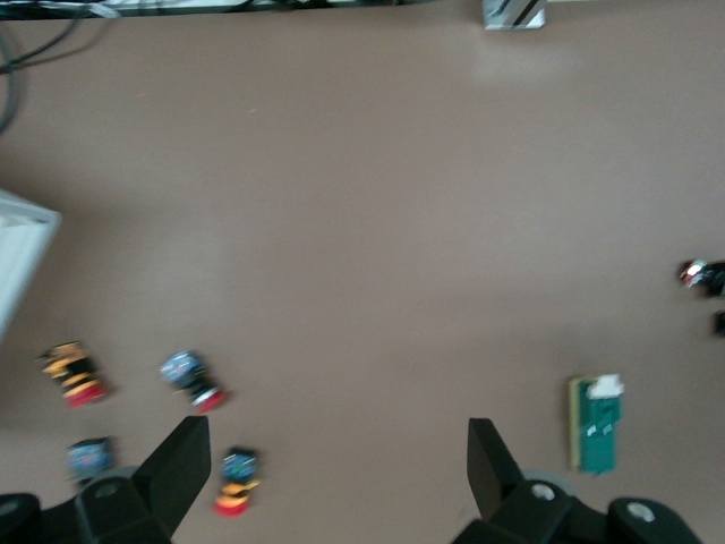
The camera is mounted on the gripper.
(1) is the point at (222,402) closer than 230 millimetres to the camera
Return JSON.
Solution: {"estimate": false}
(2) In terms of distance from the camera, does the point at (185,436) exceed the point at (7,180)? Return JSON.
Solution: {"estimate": false}
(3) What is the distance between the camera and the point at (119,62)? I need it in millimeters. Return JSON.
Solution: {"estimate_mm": 546}
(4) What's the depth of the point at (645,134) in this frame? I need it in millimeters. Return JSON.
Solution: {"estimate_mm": 618}
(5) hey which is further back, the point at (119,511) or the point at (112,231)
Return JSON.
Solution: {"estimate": "point at (112,231)"}
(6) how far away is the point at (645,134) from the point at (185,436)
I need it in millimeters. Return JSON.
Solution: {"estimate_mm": 709}
